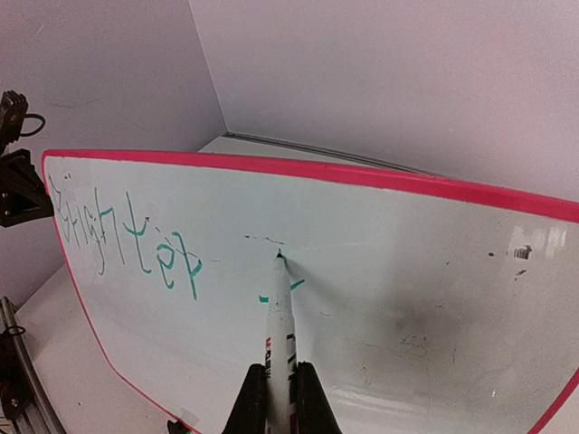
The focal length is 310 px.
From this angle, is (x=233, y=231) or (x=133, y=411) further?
(x=133, y=411)

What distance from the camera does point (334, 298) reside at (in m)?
0.13

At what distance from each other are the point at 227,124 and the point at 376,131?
1.481 ft

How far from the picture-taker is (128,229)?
0.19 m

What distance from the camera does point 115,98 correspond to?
587 mm

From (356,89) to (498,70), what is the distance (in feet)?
0.90

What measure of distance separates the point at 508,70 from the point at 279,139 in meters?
0.56

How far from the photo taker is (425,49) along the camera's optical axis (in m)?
0.43

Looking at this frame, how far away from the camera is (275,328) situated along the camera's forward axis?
0.10 metres

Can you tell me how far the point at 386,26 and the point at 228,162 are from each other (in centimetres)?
47.7

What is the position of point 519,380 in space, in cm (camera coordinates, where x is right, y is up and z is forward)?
(9.9, -6.8, 9.3)

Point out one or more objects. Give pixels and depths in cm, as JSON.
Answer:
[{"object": "white marker", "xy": [278, 312], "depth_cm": 10.4}]

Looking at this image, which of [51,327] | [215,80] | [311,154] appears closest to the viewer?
[51,327]

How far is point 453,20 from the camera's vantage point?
0.37 meters

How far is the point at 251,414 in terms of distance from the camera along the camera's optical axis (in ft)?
0.21

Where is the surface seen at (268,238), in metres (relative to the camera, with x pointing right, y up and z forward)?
(-0.007, -0.009, 0.132)

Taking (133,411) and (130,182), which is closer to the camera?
(130,182)

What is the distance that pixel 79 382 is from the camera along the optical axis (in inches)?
13.96
